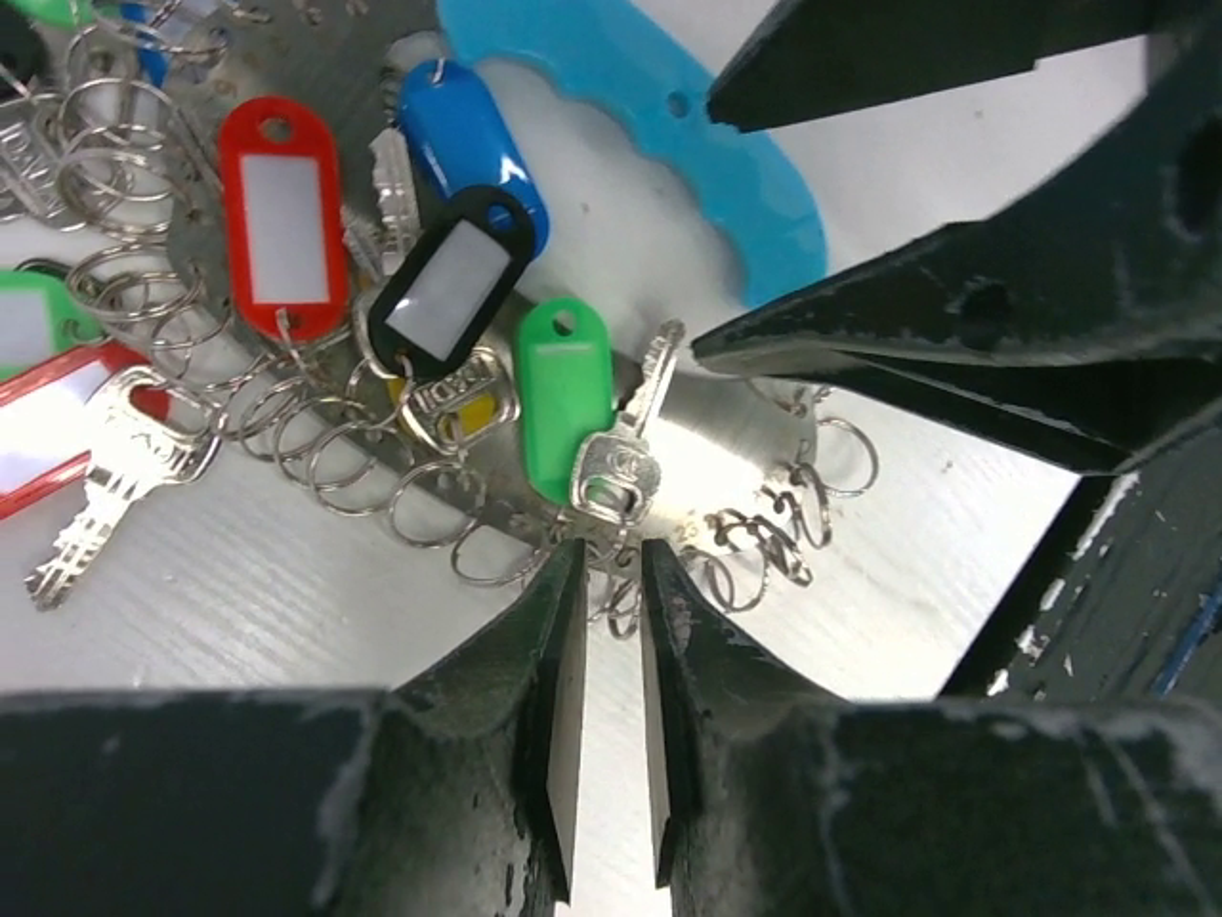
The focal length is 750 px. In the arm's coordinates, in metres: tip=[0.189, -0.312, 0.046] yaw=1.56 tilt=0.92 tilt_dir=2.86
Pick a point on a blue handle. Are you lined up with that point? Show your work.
Blue handle: pixel (600, 48)
Spot straight below the gripper: (570, 536)
Error right in the image ≈ 0.007 m
Error up in the image ≈ 0.114 m
Image right, in the arm's axes = (cos(yaw), sin(yaw)) = (cos(1.56), sin(1.56)) = (0.011, 1.000)
Image up, in the arm's axes = (-sin(yaw), cos(yaw)) = (-1.000, 0.011)
Move = error right · image right + error up · image up = 0.007 · (0.011, 1.000) + 0.114 · (-1.000, 0.011) = (-0.114, 0.008) m
New position = tip + move = (0.189, -0.312) + (-0.114, 0.008) = (0.075, -0.304) m
Distance to move = √((-0.114)² + 0.008²) = 0.114 m
Lined up (within 0.02 m)? 0.114 ≥ 0.02, so no
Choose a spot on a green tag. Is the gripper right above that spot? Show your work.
Green tag: pixel (566, 383)
Spot straight below the gripper: (570, 536)
Error right in the image ≈ -0.002 m
Error up in the image ≈ 0.036 m
Image right, in the arm's axes = (cos(yaw), sin(yaw)) = (cos(1.56), sin(1.56)) = (0.011, 1.000)
Image up, in the arm's axes = (-sin(yaw), cos(yaw)) = (-1.000, 0.011)
Move = error right · image right + error up · image up = -0.002 · (0.011, 1.000) + 0.036 · (-1.000, 0.011) = (-0.036, -0.002) m
New position = tip + move = (0.189, -0.312) + (-0.036, -0.002) = (0.153, -0.314) m
Distance to move = √((-0.036)² + (-0.002)²) = 0.036 m
Lined up (within 0.02 m)? 0.036 ≥ 0.02, so no
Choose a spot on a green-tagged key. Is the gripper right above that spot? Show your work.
Green-tagged key: pixel (44, 323)
Spot straight below the gripper: (570, 536)
Error right in the image ≈ -0.106 m
Error up in the image ≈ 0.046 m
Image right, in the arm's axes = (cos(yaw), sin(yaw)) = (cos(1.56), sin(1.56)) = (0.011, 1.000)
Image up, in the arm's axes = (-sin(yaw), cos(yaw)) = (-1.000, 0.011)
Move = error right · image right + error up · image up = -0.106 · (0.011, 1.000) + 0.046 · (-1.000, 0.011) = (-0.047, -0.105) m
New position = tip + move = (0.189, -0.312) + (-0.047, -0.105) = (0.142, -0.417) m
Distance to move = √((-0.047)² + (-0.105)²) = 0.115 m
Lined up (within 0.02 m)? 0.115 ≥ 0.02, so no
